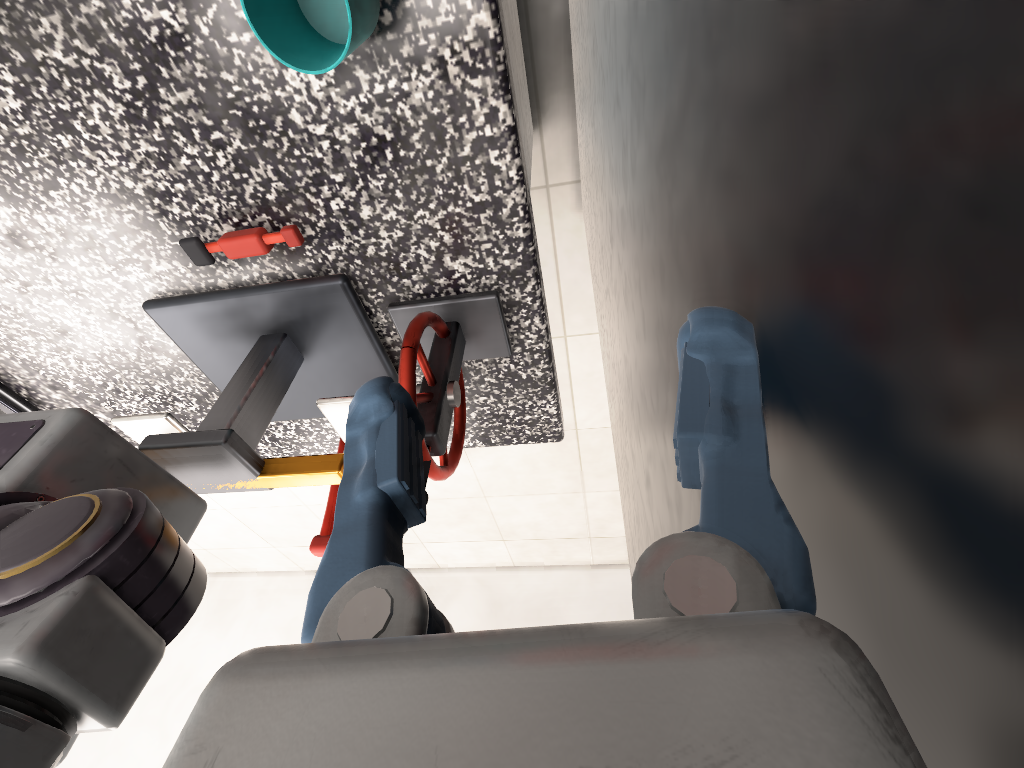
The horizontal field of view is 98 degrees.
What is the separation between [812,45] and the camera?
0.07 metres

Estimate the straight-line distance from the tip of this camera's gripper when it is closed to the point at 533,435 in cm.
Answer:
61.7

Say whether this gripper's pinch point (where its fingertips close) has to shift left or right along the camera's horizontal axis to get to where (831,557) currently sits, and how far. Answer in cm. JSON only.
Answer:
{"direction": "right", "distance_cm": 4.7}

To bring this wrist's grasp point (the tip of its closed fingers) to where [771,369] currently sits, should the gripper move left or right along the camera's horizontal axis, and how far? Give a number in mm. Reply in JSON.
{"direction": "right", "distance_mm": 47}

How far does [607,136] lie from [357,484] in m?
0.41

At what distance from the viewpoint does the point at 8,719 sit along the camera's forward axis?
0.20 meters

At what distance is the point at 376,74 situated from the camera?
38.1cm

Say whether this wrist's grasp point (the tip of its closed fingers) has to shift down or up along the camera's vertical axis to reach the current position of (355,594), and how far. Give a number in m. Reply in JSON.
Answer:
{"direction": "down", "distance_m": 0.037}

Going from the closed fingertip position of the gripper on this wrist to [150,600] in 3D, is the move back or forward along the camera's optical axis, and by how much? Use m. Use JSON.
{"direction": "forward", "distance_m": 0.137}

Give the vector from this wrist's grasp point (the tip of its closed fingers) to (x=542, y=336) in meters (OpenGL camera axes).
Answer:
(0.032, 0.060, -0.459)

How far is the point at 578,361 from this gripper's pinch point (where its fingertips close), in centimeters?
177.5

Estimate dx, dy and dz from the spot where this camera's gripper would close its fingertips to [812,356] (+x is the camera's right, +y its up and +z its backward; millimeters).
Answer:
(44, 2, 46)

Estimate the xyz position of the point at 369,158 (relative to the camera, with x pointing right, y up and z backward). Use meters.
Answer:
(-0.137, 0.218, -0.431)

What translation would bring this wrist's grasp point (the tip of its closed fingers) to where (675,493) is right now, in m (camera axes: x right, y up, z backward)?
(0.073, -0.056, -0.097)

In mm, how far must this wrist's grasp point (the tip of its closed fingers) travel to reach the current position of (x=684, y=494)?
114

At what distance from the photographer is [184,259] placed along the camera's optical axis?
0.52 m

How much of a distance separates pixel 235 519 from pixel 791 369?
12.286 feet

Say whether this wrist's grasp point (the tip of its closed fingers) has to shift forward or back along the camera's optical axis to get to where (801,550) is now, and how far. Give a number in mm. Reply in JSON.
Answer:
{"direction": "back", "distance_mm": 61}

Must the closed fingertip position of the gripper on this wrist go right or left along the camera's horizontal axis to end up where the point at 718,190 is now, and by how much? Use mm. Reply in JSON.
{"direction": "right", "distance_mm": 47}

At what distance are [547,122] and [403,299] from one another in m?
0.95
